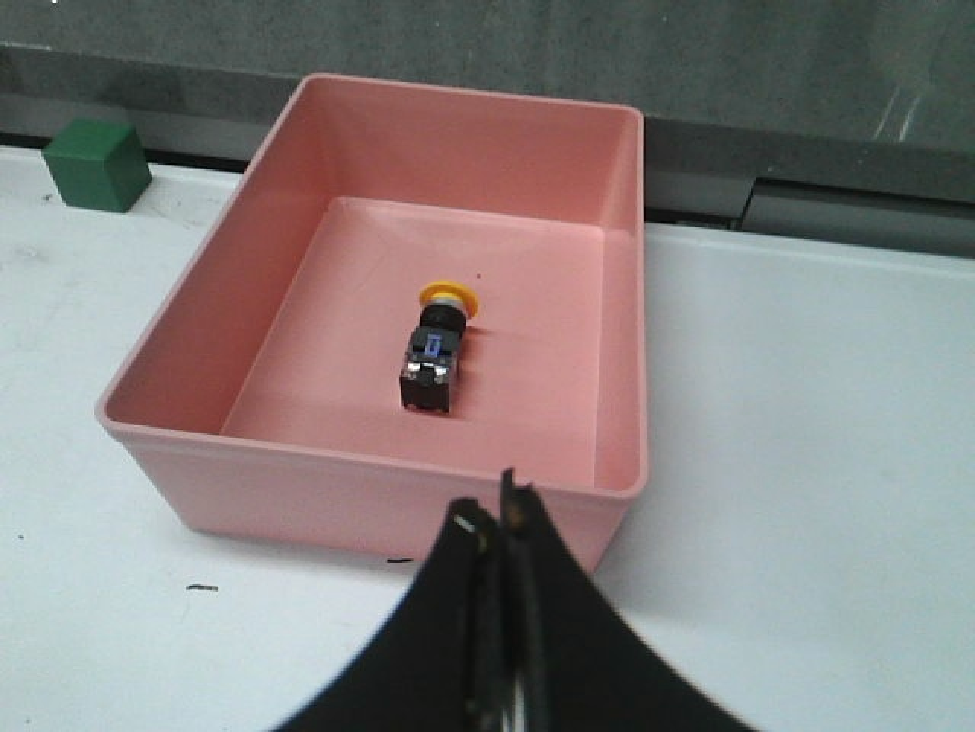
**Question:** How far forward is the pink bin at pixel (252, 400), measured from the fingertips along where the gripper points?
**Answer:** Still 31.5 centimetres.

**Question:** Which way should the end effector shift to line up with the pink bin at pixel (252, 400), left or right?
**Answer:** left

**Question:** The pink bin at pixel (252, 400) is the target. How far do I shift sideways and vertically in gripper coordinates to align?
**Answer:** It's 14.5 centimetres left and 11.8 centimetres down in the gripper's frame.

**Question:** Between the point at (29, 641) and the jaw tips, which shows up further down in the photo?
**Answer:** The point at (29, 641) is further down in the photo.

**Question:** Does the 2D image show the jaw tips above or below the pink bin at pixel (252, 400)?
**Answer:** In the 2D image, the jaw tips are below the pink bin at pixel (252, 400).

